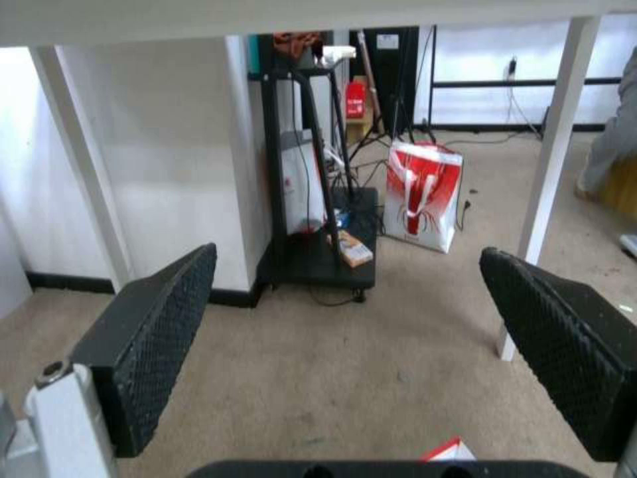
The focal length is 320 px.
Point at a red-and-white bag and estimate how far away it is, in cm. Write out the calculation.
Position in the image: (423, 170)
Endpoints: (386, 191), (456, 200)
Size in pixels = sqrt((456 - 386)^2 + (200 - 191)^2) = 71 px
Physical size: about 26.8 cm
Distance = focal length * physical size / size in pixels = 320 * 26.8 / 71 = 120.8 cm
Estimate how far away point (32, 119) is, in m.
0.965
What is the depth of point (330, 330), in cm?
98.6
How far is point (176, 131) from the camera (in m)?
0.901
